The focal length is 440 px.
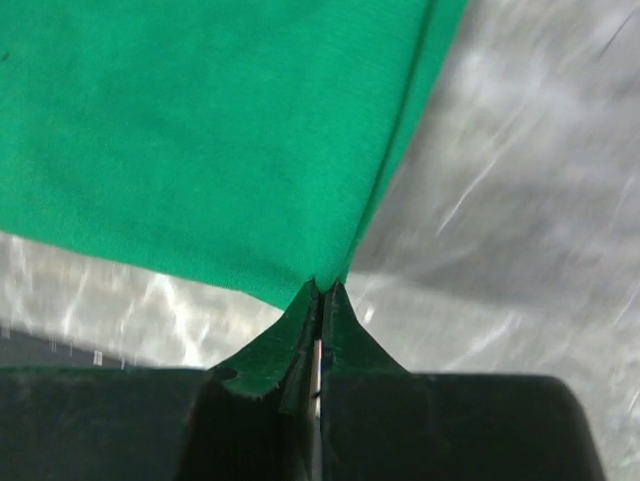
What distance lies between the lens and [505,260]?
156 millimetres

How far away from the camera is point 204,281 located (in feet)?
0.54

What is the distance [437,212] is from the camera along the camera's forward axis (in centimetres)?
15.1

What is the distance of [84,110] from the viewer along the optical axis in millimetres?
150

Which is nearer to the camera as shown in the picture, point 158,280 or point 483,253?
point 483,253

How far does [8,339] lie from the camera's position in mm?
243

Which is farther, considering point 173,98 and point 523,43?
point 173,98

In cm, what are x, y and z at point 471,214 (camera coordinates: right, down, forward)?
(5.2, -0.9, 14.9)

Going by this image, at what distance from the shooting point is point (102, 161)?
0.16 meters

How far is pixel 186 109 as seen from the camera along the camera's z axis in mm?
139

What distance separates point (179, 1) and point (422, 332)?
14.6cm

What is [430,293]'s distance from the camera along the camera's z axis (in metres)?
0.17

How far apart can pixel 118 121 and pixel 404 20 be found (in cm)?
9.7

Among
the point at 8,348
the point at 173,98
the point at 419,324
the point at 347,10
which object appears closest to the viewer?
the point at 347,10

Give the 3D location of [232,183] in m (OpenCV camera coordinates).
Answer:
(-0.028, -0.018, 0.146)

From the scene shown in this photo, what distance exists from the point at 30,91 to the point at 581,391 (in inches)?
9.47

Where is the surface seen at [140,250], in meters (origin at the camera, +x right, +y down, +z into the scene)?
(-0.066, 0.004, 0.167)

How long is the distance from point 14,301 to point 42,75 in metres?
0.13

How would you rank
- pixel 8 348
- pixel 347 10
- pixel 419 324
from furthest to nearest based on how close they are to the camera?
pixel 8 348, pixel 419 324, pixel 347 10

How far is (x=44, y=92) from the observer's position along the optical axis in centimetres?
15.1

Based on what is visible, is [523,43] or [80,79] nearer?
[523,43]
